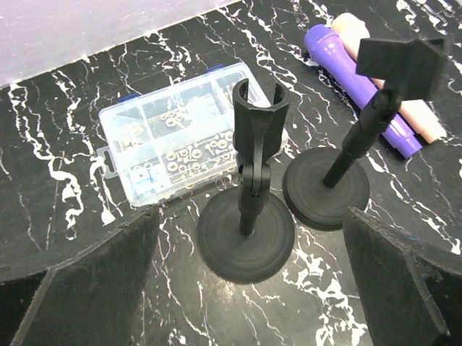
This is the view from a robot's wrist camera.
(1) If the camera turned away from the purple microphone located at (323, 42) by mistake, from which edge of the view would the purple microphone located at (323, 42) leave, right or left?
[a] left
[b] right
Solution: b
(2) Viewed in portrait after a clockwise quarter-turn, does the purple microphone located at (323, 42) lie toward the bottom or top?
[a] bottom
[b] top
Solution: a
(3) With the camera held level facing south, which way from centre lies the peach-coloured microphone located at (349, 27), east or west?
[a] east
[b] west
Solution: b
